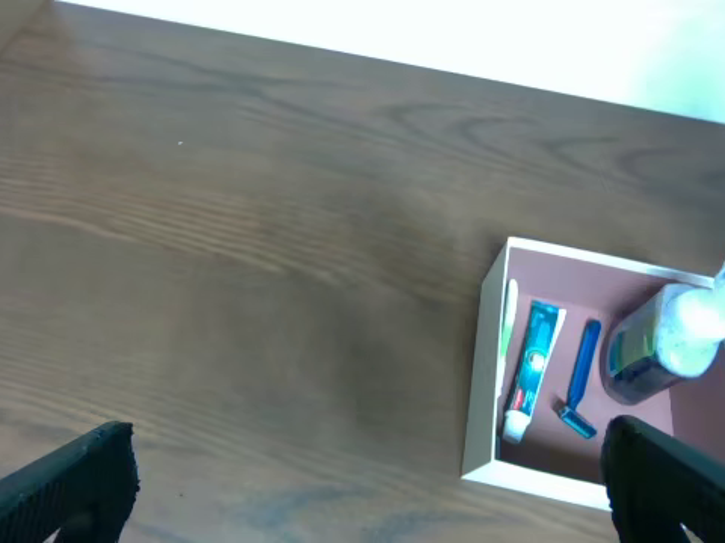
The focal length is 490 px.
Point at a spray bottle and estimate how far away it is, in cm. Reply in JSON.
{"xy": [666, 338], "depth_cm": 36.9}
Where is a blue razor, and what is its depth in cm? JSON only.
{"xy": [570, 415], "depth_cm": 43.3}
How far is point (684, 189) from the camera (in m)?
0.581
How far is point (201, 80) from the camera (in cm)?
63.0
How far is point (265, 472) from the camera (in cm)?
40.8
